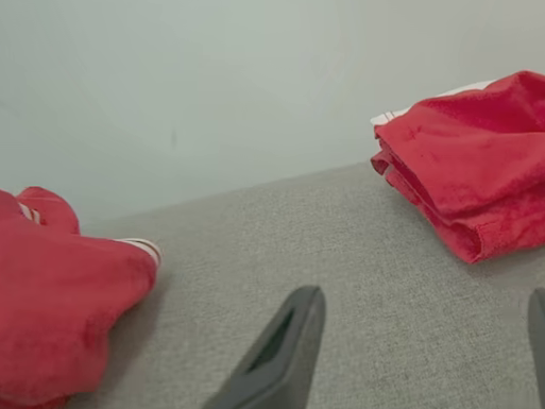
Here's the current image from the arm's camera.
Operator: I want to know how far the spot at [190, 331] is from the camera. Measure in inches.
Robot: 10.4 inches
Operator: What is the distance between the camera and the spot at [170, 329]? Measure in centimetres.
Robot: 27.1 centimetres
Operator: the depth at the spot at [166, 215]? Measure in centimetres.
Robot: 41.9 centimetres
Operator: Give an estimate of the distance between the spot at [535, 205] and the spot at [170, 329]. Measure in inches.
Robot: 7.3 inches
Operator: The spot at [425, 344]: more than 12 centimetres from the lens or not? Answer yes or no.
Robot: Yes
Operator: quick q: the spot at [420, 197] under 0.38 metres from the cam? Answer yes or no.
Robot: Yes
